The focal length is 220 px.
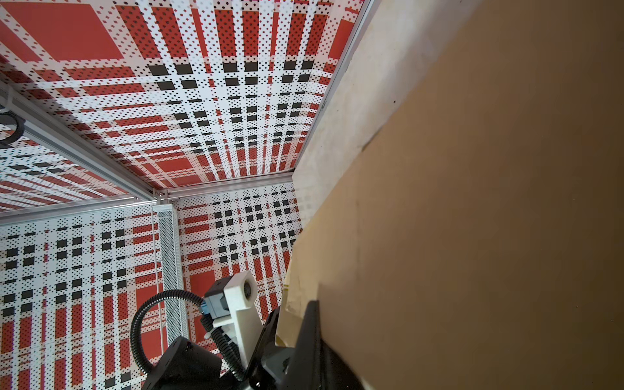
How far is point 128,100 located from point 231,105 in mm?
162

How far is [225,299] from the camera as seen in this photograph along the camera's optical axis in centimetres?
23.3

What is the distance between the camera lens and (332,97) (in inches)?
15.39

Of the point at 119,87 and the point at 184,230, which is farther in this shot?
the point at 184,230

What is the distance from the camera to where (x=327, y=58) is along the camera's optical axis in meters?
0.396

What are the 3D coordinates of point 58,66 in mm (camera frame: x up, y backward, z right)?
(148, -279, -329)

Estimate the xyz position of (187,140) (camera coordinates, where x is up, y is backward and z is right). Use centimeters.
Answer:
(10.9, -50.3, -29.7)

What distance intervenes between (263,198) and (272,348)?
2.030 feet

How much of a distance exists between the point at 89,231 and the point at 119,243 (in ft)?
0.282

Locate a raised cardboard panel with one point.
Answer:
(489,202)

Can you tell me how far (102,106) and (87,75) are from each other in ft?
0.214

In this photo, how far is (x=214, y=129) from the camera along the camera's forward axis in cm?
49.6

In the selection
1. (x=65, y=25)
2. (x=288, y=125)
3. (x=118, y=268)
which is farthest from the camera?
(x=118, y=268)

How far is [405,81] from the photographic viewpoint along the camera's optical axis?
0.228m

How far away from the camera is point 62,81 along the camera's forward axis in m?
0.297

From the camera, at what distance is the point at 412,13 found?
0.207 metres

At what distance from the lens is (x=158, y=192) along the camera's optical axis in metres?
0.683

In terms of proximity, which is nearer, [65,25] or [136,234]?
[65,25]
